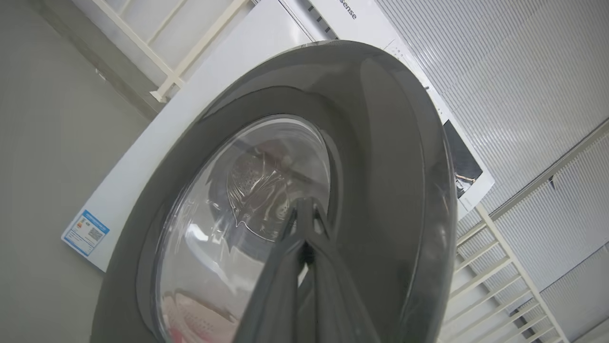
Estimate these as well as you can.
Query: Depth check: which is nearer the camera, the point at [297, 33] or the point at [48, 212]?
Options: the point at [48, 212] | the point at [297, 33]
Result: the point at [297, 33]
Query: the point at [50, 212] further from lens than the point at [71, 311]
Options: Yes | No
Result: Yes
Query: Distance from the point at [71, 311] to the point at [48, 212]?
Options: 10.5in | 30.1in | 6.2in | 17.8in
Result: 10.5in
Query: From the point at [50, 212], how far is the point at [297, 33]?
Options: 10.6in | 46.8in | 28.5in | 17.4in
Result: 28.5in
